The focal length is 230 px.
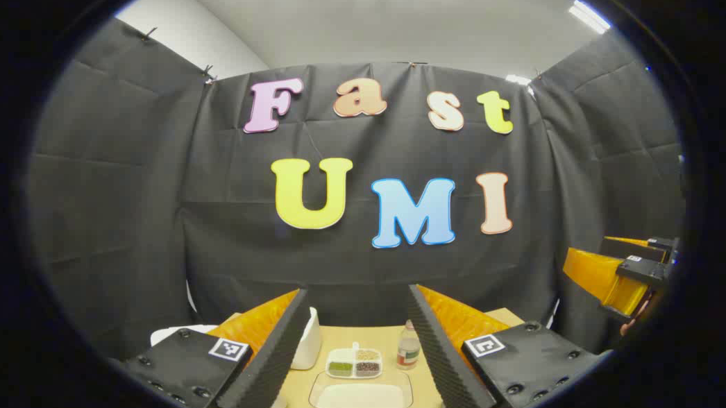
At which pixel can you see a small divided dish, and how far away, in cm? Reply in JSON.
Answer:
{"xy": [354, 362], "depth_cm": 54.7}

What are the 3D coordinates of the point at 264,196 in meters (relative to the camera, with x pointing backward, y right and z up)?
(-0.912, -0.434, 0.038)

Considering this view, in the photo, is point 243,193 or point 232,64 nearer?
point 243,193

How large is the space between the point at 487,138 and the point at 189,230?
1.61 meters

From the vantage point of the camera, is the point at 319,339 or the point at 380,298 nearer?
the point at 319,339

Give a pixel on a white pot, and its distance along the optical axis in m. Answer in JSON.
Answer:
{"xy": [307, 346], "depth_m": 0.506}

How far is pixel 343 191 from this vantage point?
0.93 m

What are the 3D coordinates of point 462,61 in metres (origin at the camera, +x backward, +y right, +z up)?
(-1.856, 1.179, 1.843)

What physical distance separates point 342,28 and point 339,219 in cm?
223.0

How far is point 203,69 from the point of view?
2.893ft

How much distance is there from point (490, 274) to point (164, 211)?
1.63m

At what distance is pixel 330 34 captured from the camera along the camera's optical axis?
1.68 m

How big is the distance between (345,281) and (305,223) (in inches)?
13.31

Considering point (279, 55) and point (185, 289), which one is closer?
point (185, 289)

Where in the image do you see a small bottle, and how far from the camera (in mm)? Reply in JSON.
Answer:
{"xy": [407, 348], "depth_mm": 481}

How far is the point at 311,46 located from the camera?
73.60 inches

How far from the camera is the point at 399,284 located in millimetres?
926

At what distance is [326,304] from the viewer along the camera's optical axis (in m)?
0.92

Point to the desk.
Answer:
[426,385]

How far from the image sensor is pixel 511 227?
92.6 cm

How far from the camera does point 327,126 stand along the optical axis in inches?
36.89
